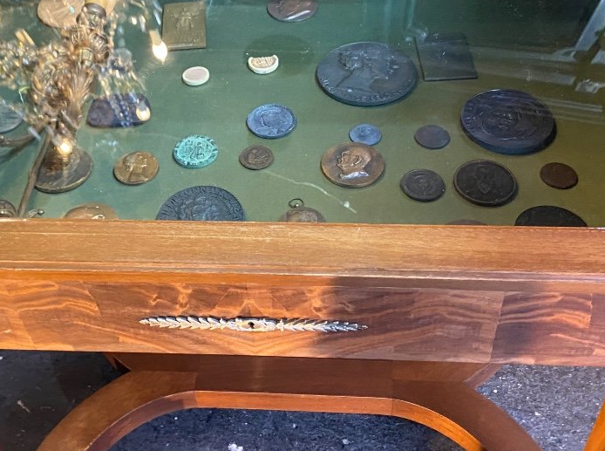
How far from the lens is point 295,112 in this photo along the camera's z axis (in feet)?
3.90

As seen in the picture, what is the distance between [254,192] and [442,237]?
30 cm

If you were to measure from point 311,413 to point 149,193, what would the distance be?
0.91 meters

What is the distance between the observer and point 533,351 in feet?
3.15

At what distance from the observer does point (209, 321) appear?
948 mm

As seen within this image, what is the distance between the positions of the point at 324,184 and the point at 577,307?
37 cm

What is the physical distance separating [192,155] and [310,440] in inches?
34.4

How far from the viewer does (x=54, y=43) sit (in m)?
1.29

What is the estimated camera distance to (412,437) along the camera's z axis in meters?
1.77

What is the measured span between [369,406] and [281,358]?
0.70ft

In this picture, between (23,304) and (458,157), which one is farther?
(458,157)

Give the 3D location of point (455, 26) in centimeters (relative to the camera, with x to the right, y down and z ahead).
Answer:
(26, -33, 130)

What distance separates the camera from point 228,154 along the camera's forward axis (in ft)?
3.73

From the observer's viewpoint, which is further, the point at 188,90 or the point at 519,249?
the point at 188,90

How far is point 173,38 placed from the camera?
4.31 feet

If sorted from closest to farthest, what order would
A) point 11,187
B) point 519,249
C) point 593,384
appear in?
point 519,249
point 11,187
point 593,384

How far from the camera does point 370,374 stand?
5.39 feet

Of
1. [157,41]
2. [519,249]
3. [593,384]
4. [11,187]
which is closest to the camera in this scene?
[519,249]

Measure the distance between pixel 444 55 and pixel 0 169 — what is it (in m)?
0.72

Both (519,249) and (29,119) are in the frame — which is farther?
(29,119)

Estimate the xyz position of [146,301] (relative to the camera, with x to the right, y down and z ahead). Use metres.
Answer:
(-0.19, 0.09, 0.92)

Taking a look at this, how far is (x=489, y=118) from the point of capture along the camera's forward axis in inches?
46.2

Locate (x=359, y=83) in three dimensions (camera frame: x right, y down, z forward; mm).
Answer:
(91, -227, 1229)
